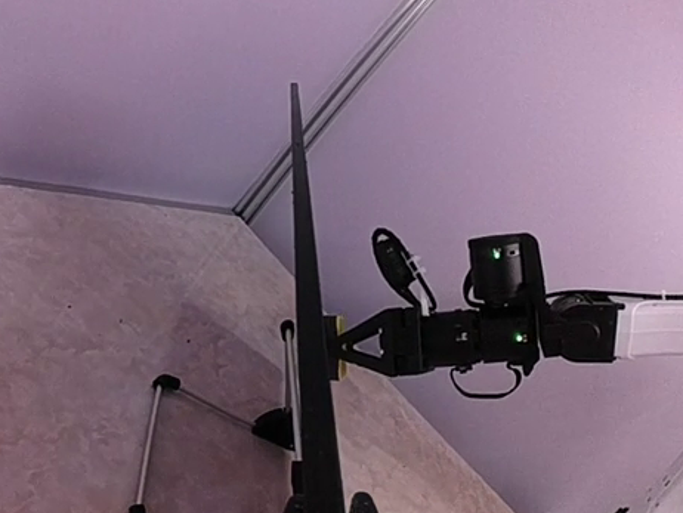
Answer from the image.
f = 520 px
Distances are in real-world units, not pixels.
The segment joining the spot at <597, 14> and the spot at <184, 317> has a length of 0.756 meters.
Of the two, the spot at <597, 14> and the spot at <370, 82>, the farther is the spot at <370, 82>.
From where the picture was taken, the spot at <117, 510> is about 0.285 meters away.
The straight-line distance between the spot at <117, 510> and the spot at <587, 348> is 0.420 meters.
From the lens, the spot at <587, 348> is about 0.455 meters away.
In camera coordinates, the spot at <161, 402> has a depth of 0.398 meters.
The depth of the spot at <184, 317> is 0.521 meters.
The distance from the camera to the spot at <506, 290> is 0.484 meters.
